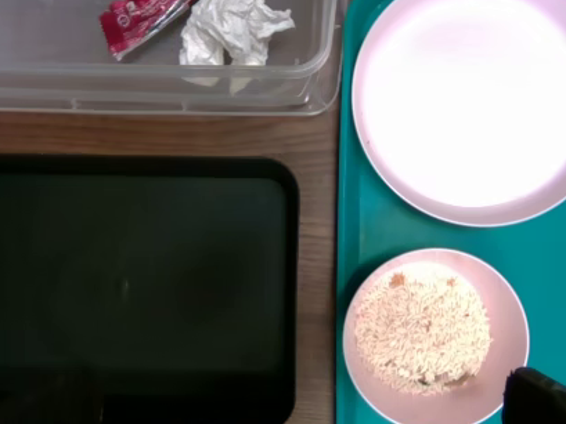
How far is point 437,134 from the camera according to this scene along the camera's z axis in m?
0.329

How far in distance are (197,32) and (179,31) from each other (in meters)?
0.039

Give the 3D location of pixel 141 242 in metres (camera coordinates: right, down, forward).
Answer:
(-0.107, 0.023, 0.345)

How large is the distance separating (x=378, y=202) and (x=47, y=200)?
0.252 m

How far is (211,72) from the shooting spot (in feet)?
0.818

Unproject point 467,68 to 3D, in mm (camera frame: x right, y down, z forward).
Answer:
(137, -107, 330)

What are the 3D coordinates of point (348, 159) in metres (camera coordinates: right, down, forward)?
(0.048, -0.038, 0.332)

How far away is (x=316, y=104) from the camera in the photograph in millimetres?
340

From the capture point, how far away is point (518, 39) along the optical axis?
0.327 metres

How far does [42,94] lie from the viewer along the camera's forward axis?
331mm

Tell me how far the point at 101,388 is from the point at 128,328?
0.166ft

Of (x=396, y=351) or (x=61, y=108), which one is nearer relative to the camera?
(x=396, y=351)

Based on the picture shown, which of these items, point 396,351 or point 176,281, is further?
point 176,281

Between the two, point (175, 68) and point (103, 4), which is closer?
point (175, 68)

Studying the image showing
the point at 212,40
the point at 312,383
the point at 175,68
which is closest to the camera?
the point at 175,68

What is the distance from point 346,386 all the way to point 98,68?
263 millimetres

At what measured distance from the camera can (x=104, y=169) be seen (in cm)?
34.7

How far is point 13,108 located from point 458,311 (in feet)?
1.213

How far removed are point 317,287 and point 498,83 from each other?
0.204m

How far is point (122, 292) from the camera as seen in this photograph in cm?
34.5

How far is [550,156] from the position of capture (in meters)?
0.321

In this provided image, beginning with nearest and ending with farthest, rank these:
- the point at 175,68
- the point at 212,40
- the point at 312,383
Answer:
the point at 175,68 < the point at 212,40 < the point at 312,383

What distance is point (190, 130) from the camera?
34.8 centimetres
